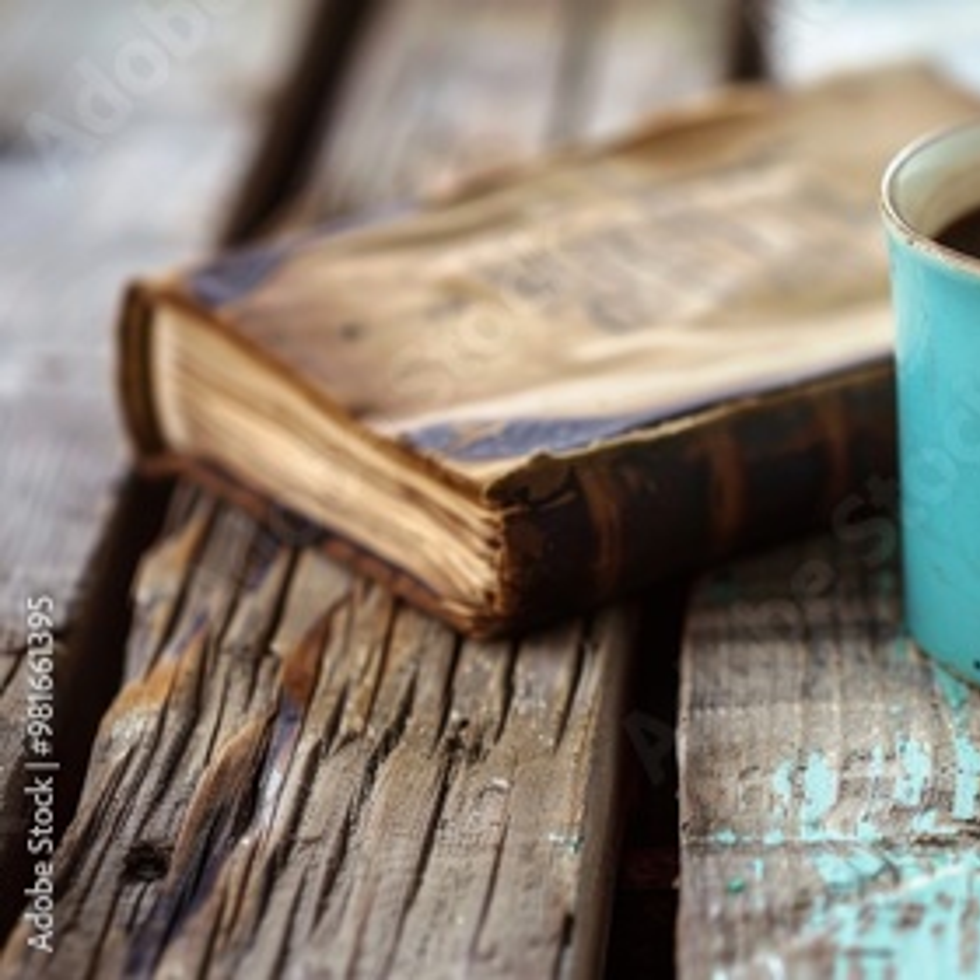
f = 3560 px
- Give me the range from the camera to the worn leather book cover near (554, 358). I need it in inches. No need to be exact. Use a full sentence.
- The depth of the worn leather book cover near (554, 358) is 26 inches.
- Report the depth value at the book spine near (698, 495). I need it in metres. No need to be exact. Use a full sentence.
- From the lens, the book spine near (698, 495) is about 0.62 metres away.
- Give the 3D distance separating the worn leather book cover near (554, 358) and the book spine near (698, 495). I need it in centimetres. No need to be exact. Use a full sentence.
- From the worn leather book cover near (554, 358) to the book spine near (698, 495) it is 5 centimetres.
